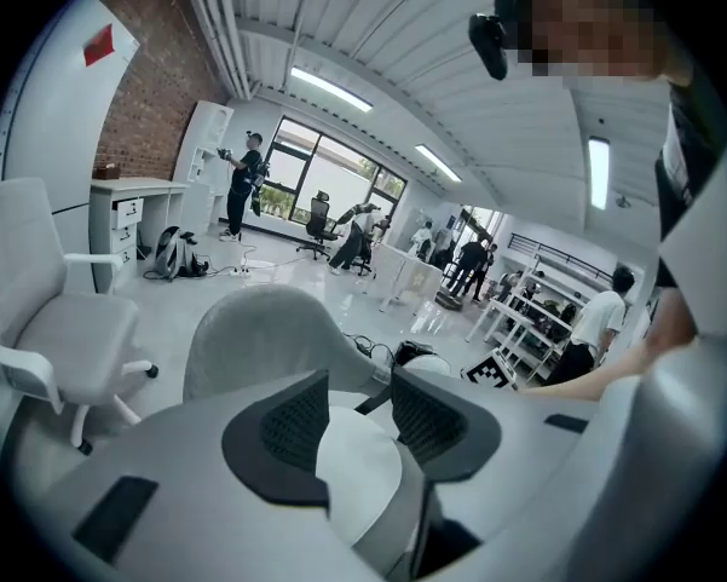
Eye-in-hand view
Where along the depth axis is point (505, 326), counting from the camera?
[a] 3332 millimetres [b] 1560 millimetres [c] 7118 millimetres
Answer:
[a]
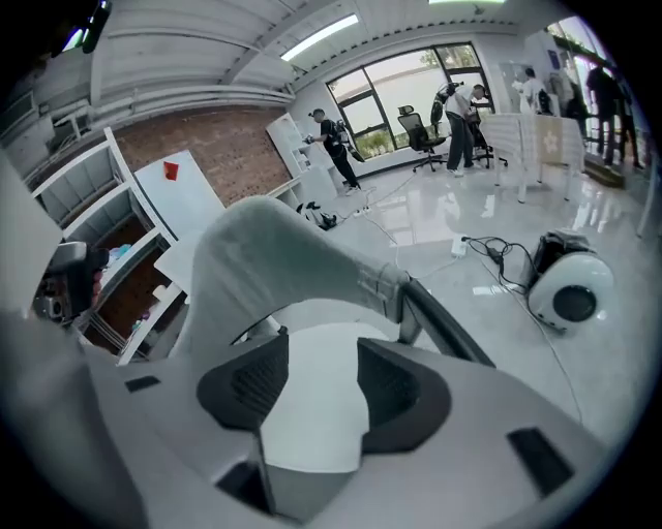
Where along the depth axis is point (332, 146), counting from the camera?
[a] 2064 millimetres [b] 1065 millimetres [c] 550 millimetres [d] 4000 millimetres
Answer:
[a]
